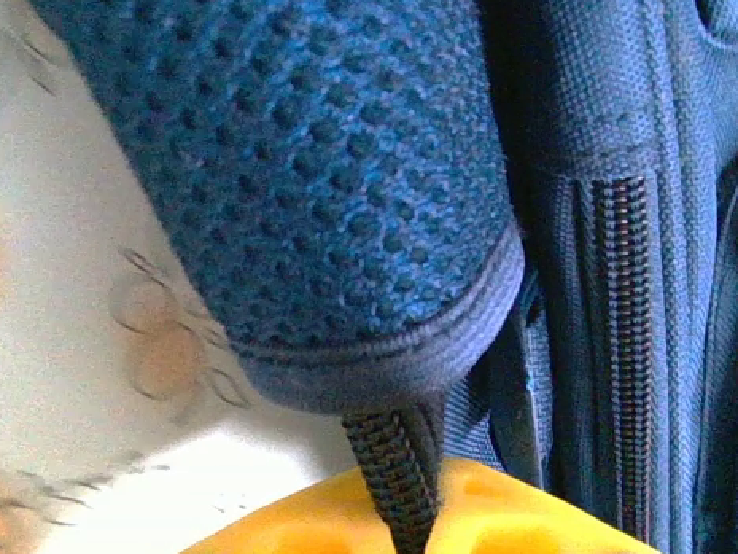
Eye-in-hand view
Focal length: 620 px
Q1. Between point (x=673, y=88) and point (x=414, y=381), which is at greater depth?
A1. Point (x=673, y=88)

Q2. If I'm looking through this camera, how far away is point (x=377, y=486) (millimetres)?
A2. 71 millimetres

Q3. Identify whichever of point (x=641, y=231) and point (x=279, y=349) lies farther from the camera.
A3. Point (x=641, y=231)

